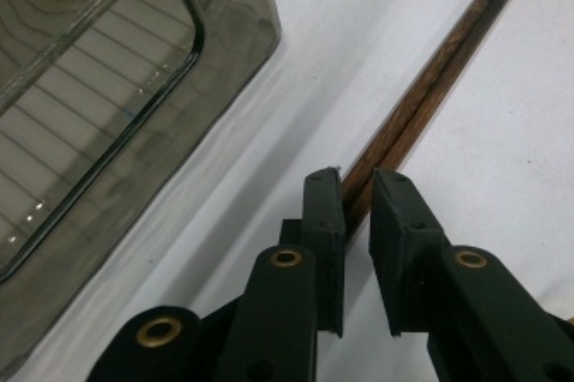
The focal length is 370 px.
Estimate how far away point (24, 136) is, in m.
0.136
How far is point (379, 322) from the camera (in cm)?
11.0
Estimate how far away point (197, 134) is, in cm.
12.6
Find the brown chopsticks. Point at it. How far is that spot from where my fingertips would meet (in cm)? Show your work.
Where the fingertips would meet: at (353, 201), depth ≈ 11.4 cm
Brown chopsticks: at (439, 65), depth ≈ 13.6 cm
Ahead = object depth - fingertip depth = 13.6 - 11.4 = 2.2 cm
Right of the fingertips ≈ 3.3 cm
Down from the fingertips ≈ -4.8 cm
Distance = sqrt(ahead^2 + right^2 + down^2) = sqrt(2.2^2 + 3.3^2 + (-4.8)^2) = 6.2 cm
